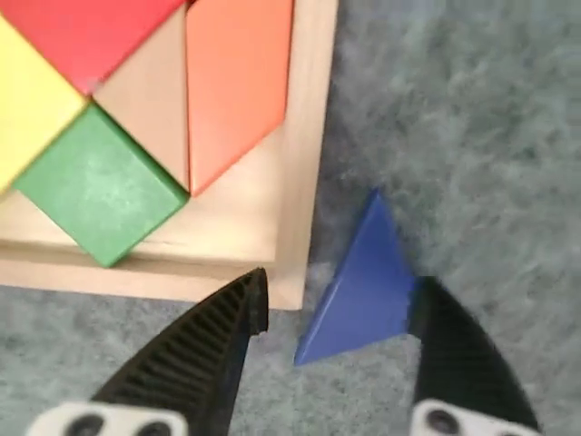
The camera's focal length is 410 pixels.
distance camera the blue triangle near <363, 282>
Answer: about 141 millimeters
Need depth of the wooden tray near <304, 136> from the camera.
Answer: about 116 millimeters
Need the closer of point <507, 198> and point <257, 70> to the camera.
Answer: point <257, 70>
In terms of depth, which comes first from the camera: point <211, 70> or point <482, 296>?
Answer: point <211, 70>
does the camera sit more than 100 millimeters from point <269, 236>
Reply YES or NO.
Answer: YES
What's the as-the-crow-flies distance from point <407, 118> to the wooden tray near <304, 136>?
Answer: about 31 millimeters
Compute the depth of point <407, 118> in camera coordinates.
Answer: about 120 millimeters
From the camera, how far is point <242, 409>?
Answer: about 168 millimeters
